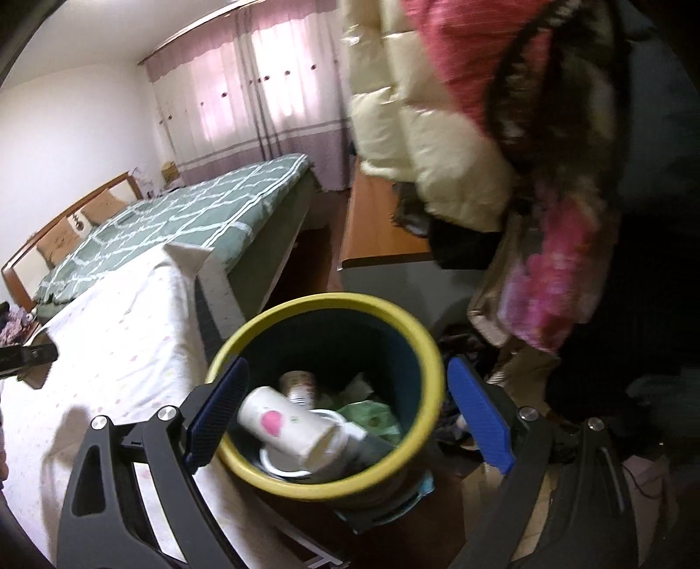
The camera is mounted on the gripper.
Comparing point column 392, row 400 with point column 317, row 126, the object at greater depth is point column 317, row 126.
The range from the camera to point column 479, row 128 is 16.2 cm.
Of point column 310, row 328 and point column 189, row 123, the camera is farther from point column 189, row 123.
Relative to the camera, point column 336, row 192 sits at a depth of 283.9 cm.
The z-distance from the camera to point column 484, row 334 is 29.5 cm.
